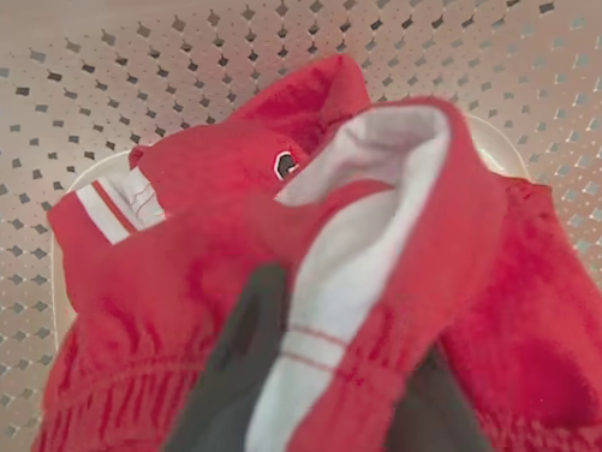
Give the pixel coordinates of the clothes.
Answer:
[547, 333]

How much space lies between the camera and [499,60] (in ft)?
0.661

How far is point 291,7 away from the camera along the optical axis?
17.2 cm

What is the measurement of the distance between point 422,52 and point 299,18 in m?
0.050

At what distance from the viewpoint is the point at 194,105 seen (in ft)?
0.699

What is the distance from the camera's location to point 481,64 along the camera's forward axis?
0.206 m

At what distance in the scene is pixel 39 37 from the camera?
6.37 inches

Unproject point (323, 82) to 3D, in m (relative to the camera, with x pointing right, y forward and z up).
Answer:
(0.008, 0.200, 0.049)

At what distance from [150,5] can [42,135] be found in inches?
2.70

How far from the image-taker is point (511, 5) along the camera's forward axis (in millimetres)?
174

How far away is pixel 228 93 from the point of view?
211mm

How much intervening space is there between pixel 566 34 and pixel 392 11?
2.15 inches

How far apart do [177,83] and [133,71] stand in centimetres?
1.6

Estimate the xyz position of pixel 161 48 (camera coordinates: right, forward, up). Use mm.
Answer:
(-42, 178, 54)

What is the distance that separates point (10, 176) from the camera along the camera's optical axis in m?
0.205
